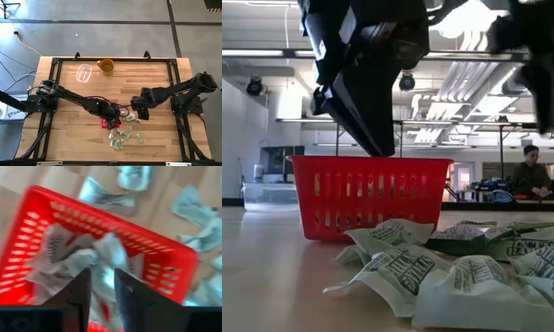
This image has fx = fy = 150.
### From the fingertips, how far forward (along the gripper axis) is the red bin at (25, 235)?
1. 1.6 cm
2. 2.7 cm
2.

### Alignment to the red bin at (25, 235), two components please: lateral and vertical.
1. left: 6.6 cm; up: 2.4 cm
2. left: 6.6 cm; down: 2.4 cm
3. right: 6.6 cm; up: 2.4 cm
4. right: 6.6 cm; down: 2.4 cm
1.

